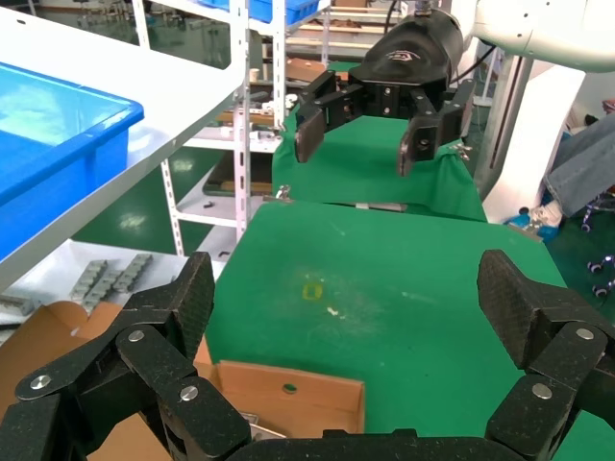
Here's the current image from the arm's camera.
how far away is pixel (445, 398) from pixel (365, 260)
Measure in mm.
286 mm
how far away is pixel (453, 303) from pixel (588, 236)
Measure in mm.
2135 mm
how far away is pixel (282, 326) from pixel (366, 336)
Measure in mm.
125 mm
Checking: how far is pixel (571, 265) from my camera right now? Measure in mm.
2093 mm
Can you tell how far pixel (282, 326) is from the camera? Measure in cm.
61.6 cm
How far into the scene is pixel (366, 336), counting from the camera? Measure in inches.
23.8 in
